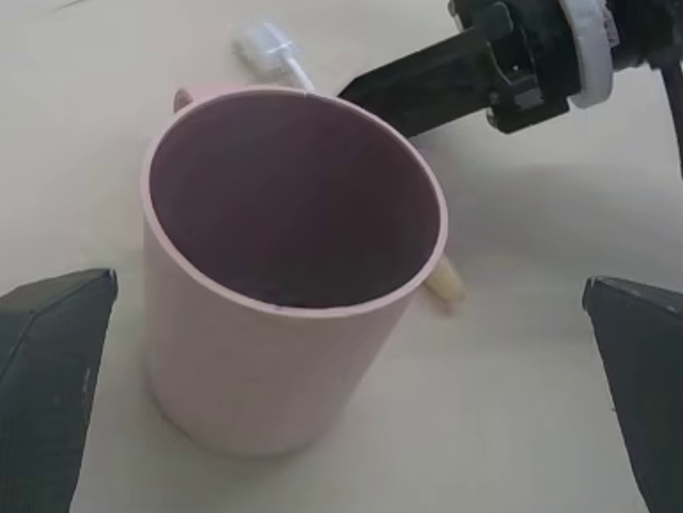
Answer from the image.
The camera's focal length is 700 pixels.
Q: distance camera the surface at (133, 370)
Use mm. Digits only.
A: 240
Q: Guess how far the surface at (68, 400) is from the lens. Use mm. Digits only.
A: 80
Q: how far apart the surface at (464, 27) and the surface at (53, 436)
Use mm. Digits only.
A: 245
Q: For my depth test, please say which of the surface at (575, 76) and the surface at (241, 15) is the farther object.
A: surface at (241, 15)
